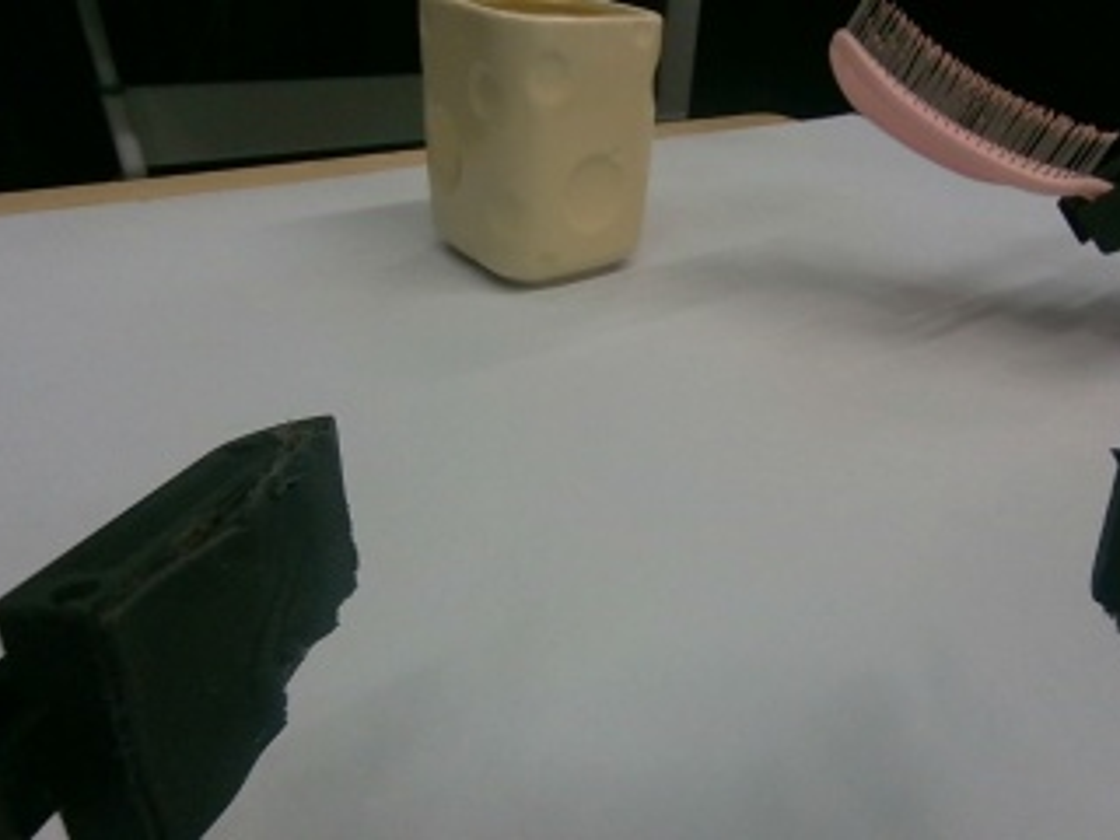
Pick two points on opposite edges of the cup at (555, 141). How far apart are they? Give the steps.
Physical size ≈ 9.6 cm
Edge pixels: (428, 141), (649, 141)
Size in pixels = 649 − 428 = 221 px
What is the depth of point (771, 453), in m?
0.255
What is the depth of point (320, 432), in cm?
8.1
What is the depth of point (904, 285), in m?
0.392
